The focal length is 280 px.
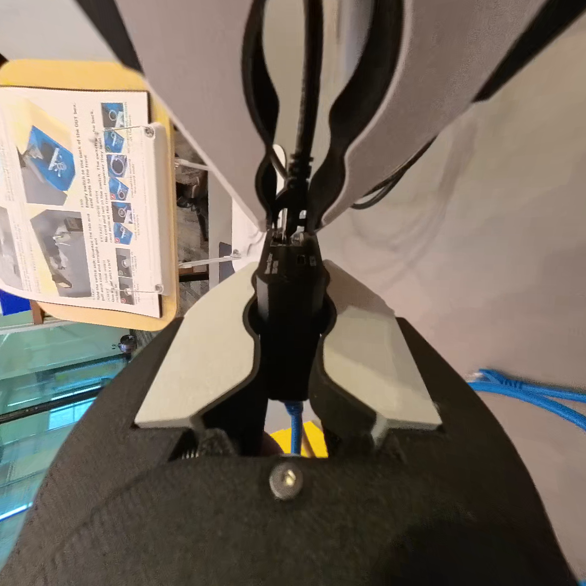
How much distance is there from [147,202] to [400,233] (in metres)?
0.30

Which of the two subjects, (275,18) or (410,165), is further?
(275,18)

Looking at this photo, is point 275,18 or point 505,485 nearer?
point 505,485

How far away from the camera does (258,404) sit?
77mm

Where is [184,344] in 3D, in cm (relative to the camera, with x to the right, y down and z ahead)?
(-3.2, 1.5, 8.1)

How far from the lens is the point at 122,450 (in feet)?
0.19

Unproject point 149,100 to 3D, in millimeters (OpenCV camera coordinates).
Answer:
(-170, -229, 320)

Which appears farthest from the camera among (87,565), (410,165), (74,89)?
(74,89)

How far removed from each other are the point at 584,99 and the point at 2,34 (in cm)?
497.1

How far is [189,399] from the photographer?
0.07 meters

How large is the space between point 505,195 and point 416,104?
0.21 meters

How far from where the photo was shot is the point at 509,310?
21.5 cm

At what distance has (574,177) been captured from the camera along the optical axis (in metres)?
0.18

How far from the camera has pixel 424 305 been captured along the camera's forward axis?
267mm

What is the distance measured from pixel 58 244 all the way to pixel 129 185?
0.15 meters

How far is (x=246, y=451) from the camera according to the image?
0.274ft

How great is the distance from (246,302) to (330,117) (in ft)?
0.20

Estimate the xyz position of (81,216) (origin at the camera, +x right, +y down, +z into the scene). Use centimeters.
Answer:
(-29.0, -10.5, 37.1)

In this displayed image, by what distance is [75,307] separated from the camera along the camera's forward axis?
0.41 m

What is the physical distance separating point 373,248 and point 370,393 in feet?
0.84

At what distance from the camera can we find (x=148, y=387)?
0.07 meters

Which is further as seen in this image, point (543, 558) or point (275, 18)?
point (275, 18)

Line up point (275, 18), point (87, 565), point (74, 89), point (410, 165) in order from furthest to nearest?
point (275, 18) → point (74, 89) → point (410, 165) → point (87, 565)
